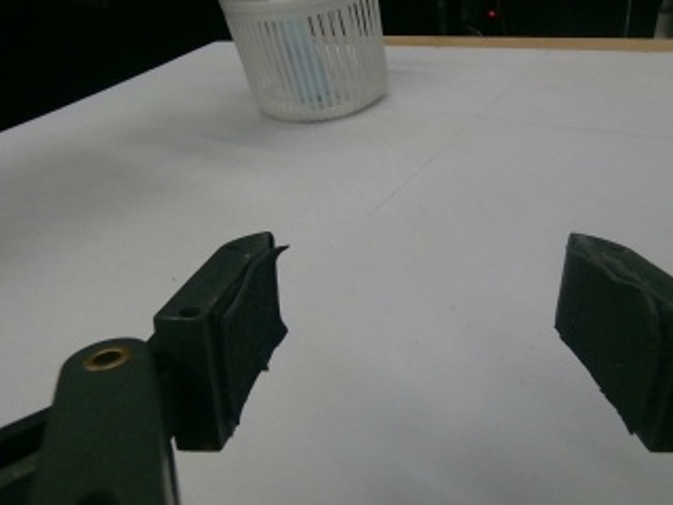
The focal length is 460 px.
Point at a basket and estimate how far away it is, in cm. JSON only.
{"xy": [306, 57], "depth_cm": 33.6}
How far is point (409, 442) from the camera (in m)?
0.154
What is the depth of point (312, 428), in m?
0.164
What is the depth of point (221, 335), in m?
0.072
